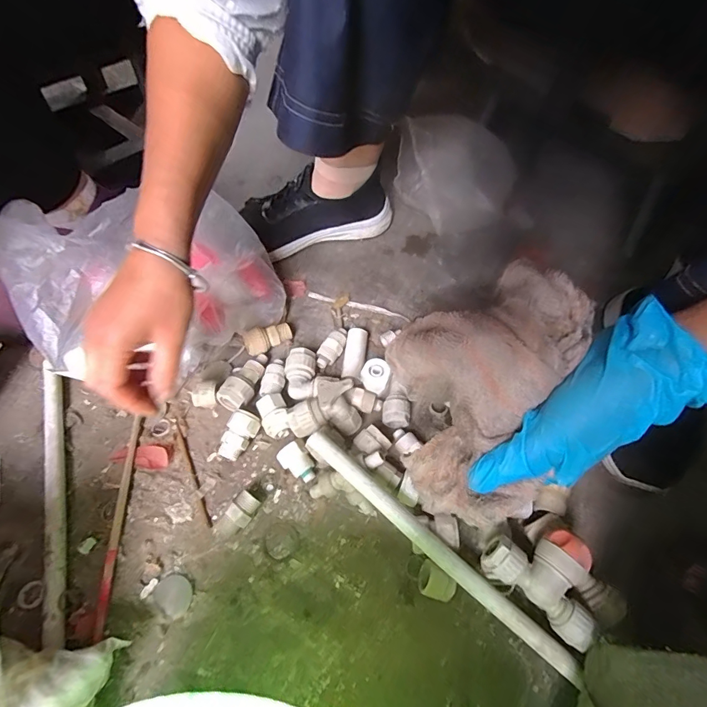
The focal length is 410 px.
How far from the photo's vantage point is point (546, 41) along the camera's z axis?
15.29 inches

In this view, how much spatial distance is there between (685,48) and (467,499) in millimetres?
414

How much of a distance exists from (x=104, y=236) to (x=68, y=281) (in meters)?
0.062

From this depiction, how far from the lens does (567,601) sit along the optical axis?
1.011ft

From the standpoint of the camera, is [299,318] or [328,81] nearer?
[328,81]

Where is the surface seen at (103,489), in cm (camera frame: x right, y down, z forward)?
(-24.1, 13.1, 39.7)

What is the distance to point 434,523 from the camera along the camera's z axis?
356 millimetres

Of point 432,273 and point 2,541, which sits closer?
point 2,541

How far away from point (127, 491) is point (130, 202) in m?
0.274

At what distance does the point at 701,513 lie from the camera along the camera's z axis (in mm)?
414

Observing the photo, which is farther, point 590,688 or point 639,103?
point 639,103

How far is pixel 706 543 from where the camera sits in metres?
0.387

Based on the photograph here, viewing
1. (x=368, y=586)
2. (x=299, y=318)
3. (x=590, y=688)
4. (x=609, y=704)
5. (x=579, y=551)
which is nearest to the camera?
(x=609, y=704)

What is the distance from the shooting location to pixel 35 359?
0.468 m

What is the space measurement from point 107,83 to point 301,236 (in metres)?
0.518

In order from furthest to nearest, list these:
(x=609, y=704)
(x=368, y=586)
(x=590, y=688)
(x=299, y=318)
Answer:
1. (x=299, y=318)
2. (x=368, y=586)
3. (x=590, y=688)
4. (x=609, y=704)

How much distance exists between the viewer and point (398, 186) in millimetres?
587

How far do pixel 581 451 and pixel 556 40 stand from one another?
0.394m

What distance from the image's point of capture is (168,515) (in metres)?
0.382

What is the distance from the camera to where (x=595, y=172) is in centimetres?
59.9

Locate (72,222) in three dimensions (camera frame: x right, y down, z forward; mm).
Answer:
(-336, -157, 493)

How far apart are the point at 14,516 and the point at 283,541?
0.831 ft

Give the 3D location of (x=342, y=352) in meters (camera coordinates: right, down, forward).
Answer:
(-0.013, -0.002, 0.460)
